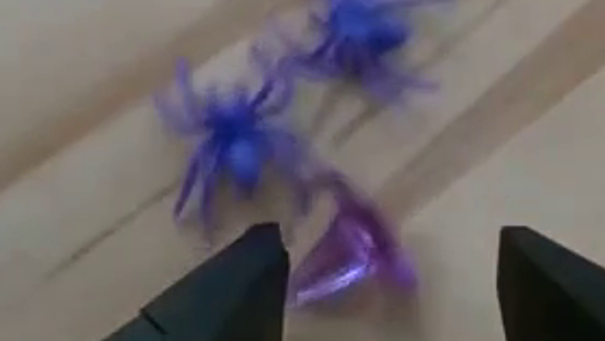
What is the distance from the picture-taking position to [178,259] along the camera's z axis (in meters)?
0.119

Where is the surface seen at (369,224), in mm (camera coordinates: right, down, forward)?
(12, 9, 124)

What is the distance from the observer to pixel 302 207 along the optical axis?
12.3cm

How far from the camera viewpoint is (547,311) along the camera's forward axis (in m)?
0.082

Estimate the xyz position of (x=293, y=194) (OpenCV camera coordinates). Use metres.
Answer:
(-0.001, 0.004, 0.123)

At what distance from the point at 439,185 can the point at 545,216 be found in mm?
21

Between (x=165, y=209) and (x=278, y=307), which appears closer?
(x=278, y=307)

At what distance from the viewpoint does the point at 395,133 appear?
0.127m

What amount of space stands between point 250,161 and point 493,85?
1.89 inches

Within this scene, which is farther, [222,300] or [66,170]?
[66,170]

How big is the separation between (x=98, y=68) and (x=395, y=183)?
0.056 m

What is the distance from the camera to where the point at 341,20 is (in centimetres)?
12.7

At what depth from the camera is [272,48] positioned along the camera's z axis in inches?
4.96

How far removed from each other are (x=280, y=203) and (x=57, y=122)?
40mm

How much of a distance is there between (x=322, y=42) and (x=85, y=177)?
0.047 meters

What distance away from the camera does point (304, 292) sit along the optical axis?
0.398 feet

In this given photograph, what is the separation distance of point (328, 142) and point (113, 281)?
4.3 cm

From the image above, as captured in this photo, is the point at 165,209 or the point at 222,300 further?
the point at 165,209

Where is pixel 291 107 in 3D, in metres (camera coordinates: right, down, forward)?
(-0.002, -0.011, 0.125)

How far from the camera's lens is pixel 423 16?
131 mm

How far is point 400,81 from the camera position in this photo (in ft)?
0.421
